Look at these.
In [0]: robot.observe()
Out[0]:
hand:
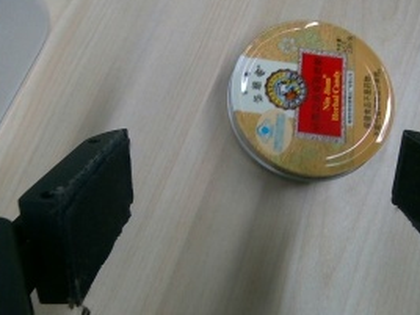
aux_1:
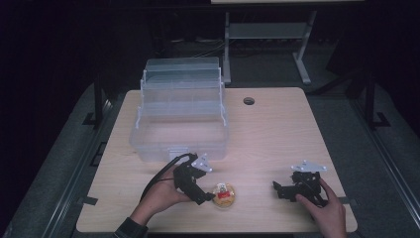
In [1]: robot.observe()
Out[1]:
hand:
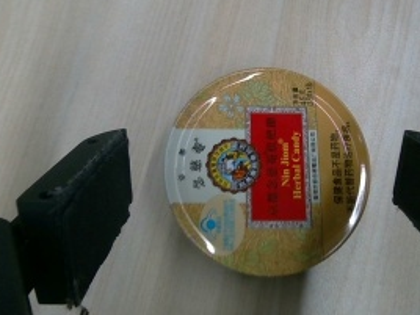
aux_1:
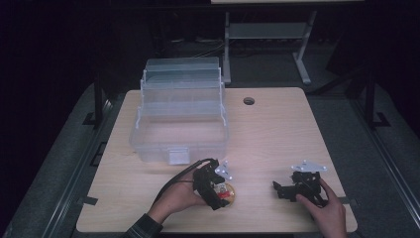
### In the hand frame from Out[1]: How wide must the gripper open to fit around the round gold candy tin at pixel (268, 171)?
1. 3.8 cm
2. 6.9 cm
2

